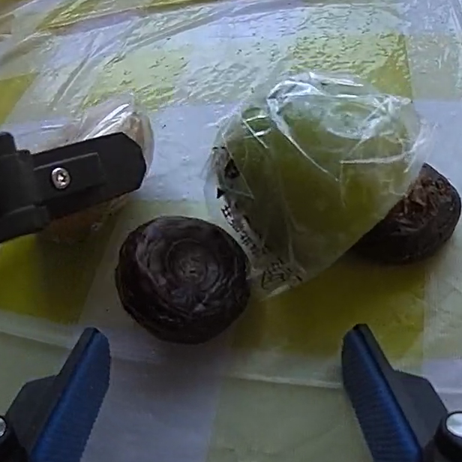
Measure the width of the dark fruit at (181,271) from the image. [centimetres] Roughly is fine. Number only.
4
